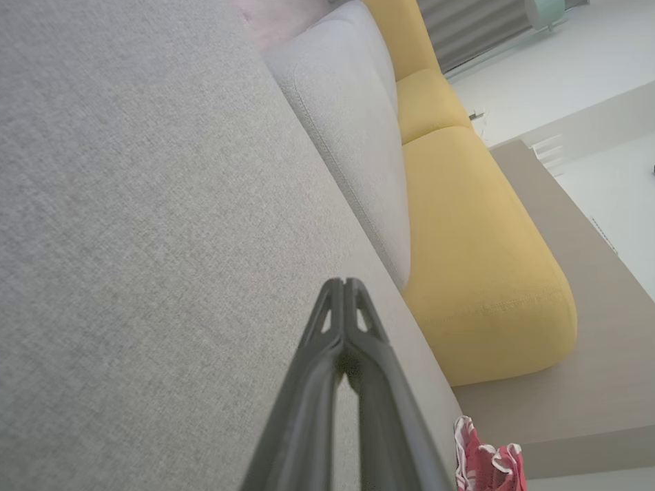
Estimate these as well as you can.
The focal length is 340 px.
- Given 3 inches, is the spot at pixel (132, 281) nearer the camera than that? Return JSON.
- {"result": false}
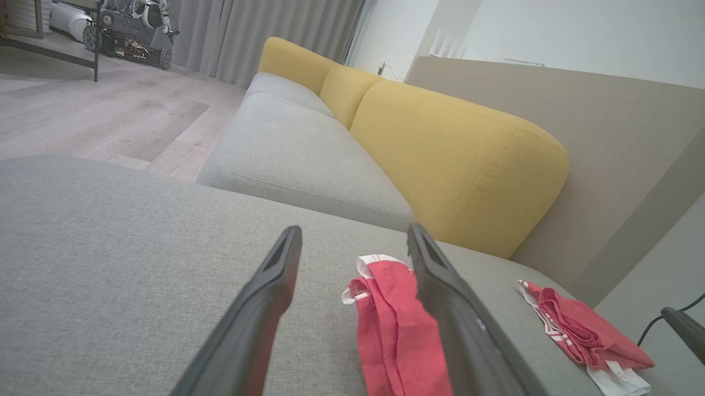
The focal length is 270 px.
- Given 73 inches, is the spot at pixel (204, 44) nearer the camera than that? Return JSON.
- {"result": false}
